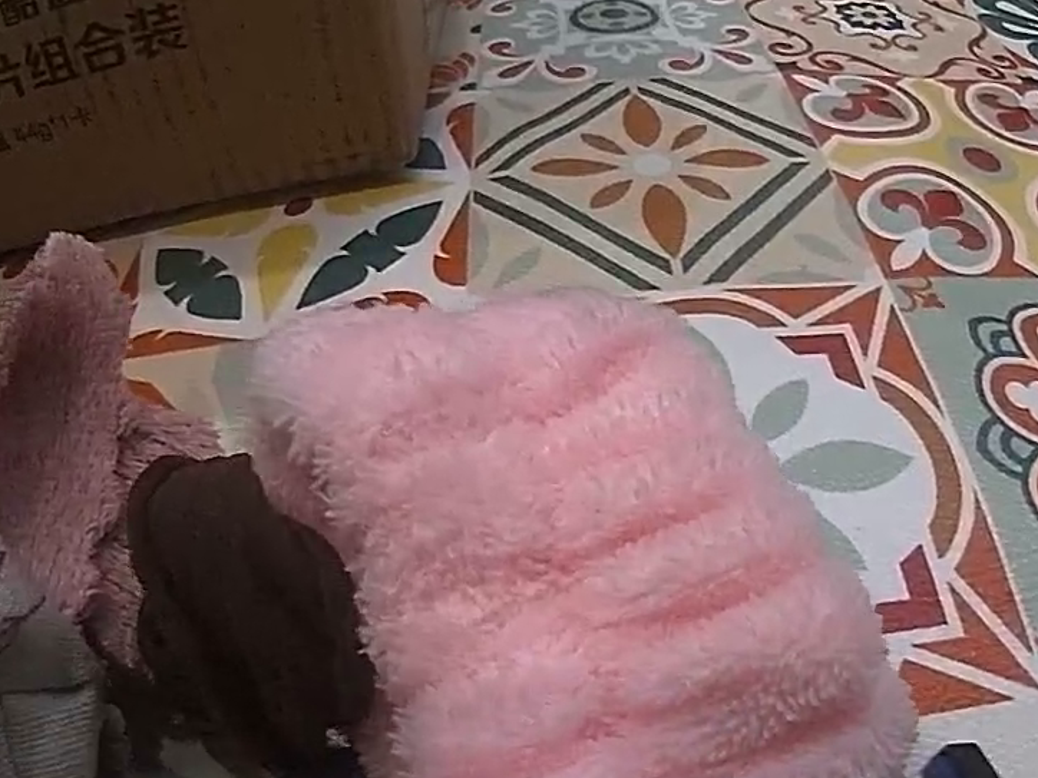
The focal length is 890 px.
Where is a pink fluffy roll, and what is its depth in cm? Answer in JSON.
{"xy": [641, 722], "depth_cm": 8.5}
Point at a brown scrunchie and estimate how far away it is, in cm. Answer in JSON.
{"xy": [251, 619], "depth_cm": 9.1}
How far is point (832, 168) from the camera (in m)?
0.21
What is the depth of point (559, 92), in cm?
23.2
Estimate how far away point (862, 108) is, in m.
0.23
